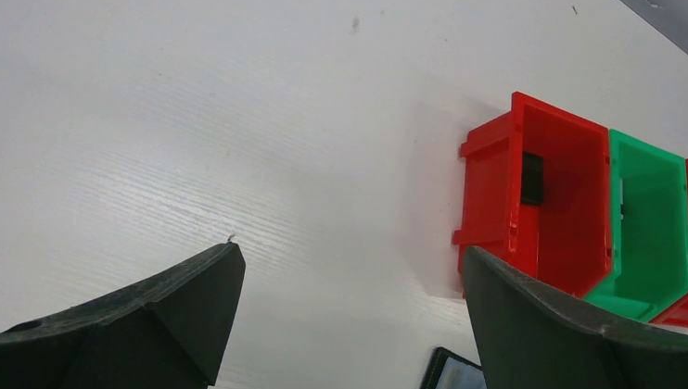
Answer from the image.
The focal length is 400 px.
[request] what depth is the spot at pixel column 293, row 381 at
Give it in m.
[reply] 0.306 m.
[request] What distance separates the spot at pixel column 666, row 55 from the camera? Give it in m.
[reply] 0.580 m.
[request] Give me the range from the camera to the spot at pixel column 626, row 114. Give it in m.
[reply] 0.519 m.
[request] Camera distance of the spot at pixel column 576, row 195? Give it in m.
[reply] 0.390 m.
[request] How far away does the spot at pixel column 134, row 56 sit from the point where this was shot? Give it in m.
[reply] 0.312 m.
